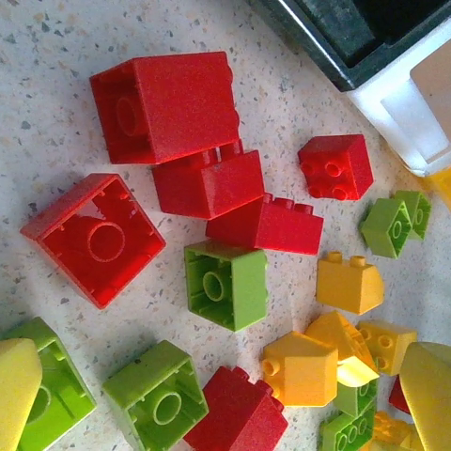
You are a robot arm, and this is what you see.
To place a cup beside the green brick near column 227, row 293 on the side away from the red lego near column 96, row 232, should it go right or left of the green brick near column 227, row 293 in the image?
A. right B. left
A
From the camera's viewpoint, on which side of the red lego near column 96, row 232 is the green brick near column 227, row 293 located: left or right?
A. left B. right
B
